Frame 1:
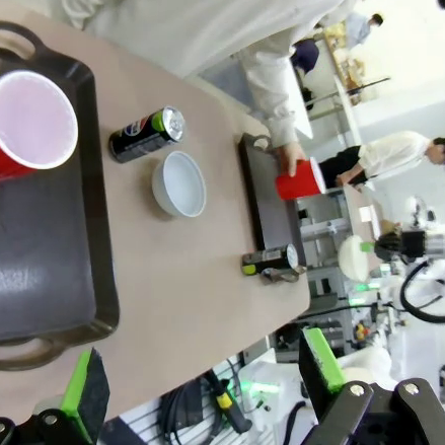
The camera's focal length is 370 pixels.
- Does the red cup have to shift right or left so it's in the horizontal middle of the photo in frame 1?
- Left
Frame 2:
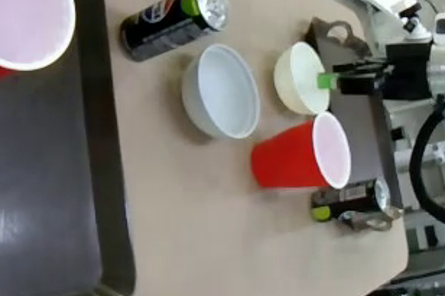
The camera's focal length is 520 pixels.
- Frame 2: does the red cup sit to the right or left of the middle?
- Right
